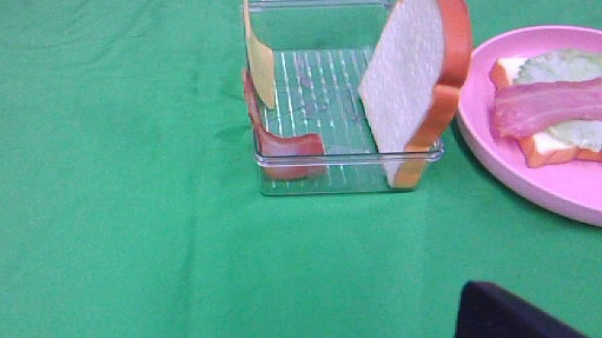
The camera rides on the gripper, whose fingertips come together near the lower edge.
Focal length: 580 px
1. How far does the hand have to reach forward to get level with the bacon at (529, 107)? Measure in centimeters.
34.2 cm
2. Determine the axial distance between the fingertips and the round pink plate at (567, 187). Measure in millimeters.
304 mm
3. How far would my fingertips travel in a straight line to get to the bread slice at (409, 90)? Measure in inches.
13.1 in
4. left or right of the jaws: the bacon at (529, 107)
right
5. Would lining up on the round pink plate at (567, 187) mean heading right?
yes
